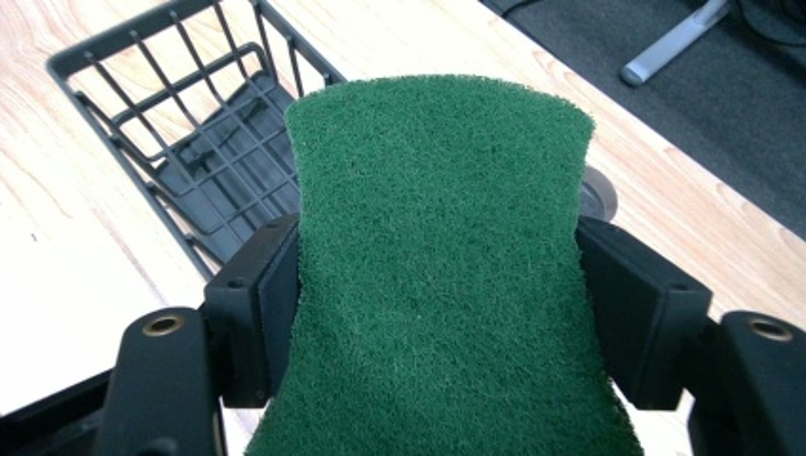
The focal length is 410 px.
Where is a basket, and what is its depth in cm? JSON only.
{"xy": [202, 156], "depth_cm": 23.8}
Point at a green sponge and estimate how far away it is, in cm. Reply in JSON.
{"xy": [445, 365], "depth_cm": 7.7}
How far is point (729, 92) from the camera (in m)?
1.153
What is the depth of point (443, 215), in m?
0.082
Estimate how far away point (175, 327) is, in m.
0.065
